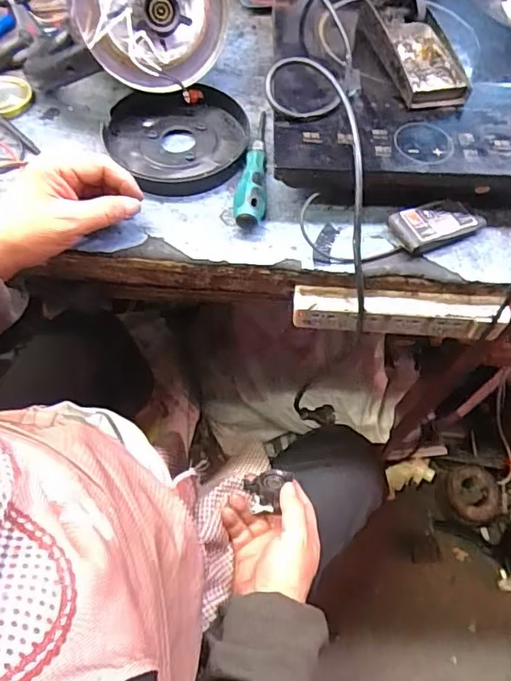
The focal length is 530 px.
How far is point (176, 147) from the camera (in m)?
0.55
